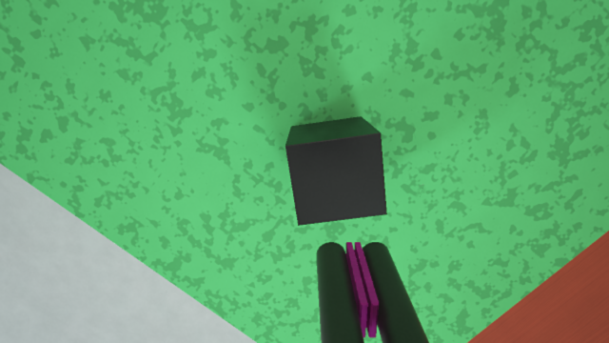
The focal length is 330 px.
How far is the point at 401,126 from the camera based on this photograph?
253 mm

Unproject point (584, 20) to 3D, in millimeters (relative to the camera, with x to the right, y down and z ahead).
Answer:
(194, -104, 231)

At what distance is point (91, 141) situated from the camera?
0.849 ft

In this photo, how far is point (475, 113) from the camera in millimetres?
250

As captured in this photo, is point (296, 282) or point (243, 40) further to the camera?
point (296, 282)

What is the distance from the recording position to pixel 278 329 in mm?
307

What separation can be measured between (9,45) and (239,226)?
21.0 centimetres

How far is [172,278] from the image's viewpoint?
11.53 inches

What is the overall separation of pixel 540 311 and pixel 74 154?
28.03 inches

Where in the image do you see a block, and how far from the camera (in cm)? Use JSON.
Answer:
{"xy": [336, 171], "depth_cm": 18.9}

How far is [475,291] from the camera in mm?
294

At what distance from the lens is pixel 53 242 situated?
975mm

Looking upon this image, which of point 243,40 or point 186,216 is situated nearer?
point 243,40

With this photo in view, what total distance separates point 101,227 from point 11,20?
0.162 m

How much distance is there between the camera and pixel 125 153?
261mm

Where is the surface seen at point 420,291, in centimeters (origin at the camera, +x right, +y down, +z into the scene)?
(10.2, 10.5, 29.4)

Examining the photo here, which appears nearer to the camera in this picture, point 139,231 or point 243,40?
point 243,40

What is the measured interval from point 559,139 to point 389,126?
130 mm
